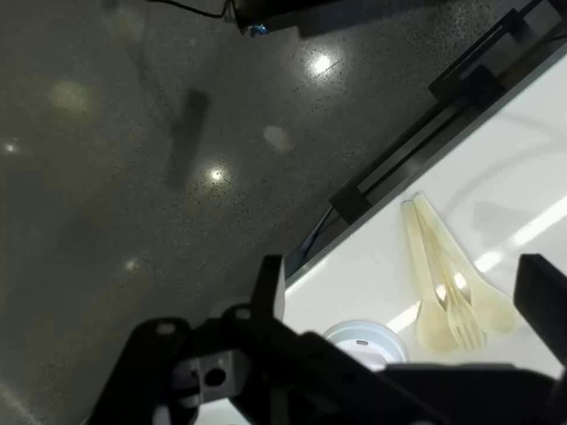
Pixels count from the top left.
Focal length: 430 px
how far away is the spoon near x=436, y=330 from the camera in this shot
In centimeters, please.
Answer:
38.5cm
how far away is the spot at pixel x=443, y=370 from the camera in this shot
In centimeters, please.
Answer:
9.3cm
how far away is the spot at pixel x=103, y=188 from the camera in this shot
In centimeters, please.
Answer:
146.1cm
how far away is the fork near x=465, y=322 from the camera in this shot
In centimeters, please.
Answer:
37.3cm
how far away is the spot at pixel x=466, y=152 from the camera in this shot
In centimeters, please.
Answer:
34.0cm
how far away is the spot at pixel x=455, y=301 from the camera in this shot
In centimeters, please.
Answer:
37.2cm
